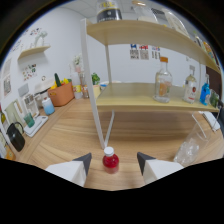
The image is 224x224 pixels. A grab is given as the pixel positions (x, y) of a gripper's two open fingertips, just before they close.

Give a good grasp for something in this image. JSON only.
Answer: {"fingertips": [[96, 161], [125, 158]]}

